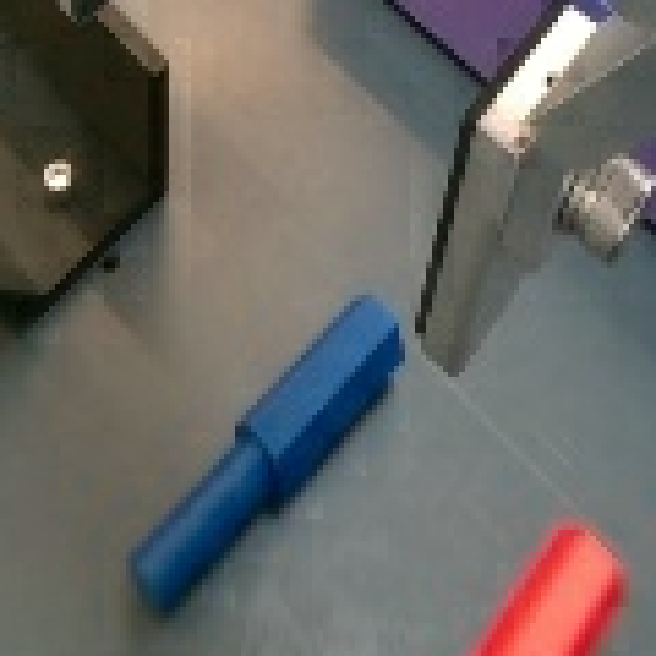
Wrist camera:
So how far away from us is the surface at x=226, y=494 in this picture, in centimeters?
24.5
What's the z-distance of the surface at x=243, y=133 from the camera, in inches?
12.7
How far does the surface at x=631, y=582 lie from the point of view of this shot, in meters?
0.273
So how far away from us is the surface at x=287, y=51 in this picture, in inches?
13.6
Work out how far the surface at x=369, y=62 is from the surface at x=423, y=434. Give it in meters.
0.126
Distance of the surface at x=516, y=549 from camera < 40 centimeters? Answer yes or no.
Yes
